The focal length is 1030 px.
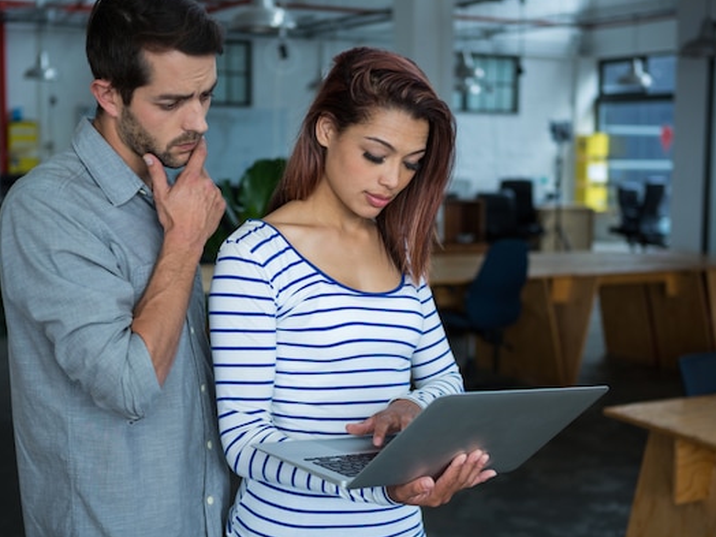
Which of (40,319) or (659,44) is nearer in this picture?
(40,319)

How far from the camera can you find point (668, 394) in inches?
246

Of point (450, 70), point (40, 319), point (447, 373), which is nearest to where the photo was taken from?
point (40, 319)

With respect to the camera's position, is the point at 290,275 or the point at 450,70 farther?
the point at 450,70

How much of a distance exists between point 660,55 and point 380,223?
1389cm

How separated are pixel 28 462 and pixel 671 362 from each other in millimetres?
6171

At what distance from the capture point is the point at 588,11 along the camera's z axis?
46.7 feet

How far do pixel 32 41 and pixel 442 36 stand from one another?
25.4 ft

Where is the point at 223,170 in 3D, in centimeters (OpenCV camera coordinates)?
(-151, -111, 1158)

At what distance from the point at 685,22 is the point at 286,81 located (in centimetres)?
497

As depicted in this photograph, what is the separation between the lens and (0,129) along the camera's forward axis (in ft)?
44.6

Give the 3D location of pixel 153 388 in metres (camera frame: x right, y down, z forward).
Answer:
(-0.27, 0.16, 1.38)

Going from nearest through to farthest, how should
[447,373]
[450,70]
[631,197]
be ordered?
[447,373] < [450,70] < [631,197]

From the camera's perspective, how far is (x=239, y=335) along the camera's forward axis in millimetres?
1467

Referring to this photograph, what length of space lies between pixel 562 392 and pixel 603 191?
14.5 meters

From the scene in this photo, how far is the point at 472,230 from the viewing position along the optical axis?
35.6ft

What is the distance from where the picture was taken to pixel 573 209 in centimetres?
1298

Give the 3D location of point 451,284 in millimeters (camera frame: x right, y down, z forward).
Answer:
(566, 99, 6198)

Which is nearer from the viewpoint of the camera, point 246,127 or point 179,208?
point 179,208

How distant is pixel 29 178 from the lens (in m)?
1.48

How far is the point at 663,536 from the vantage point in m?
2.91

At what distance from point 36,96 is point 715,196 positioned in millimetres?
9011

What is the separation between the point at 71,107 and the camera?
13.8 meters
